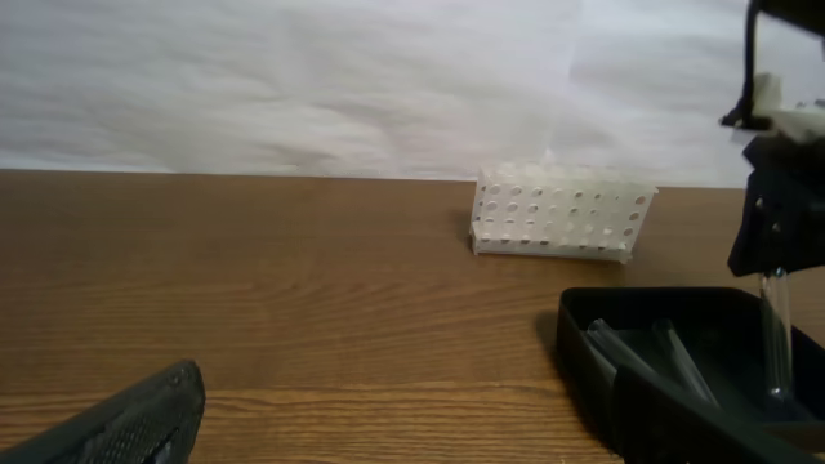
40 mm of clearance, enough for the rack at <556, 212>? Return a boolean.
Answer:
False
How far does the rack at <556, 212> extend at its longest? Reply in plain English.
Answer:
Somewhere around 192 mm.
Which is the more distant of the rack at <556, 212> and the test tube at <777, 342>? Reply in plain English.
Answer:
The rack is the farther one.
